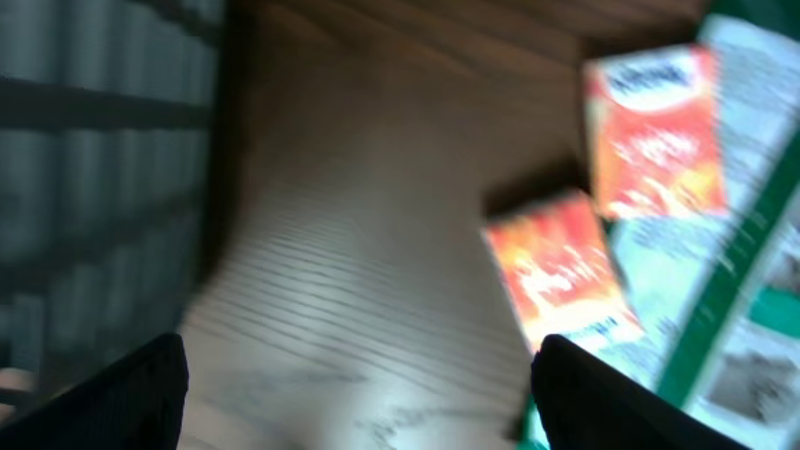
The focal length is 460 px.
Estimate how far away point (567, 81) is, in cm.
23.6
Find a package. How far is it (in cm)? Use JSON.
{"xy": [652, 87], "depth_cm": 20.4}
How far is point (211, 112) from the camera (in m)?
0.253
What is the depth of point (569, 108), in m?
0.237
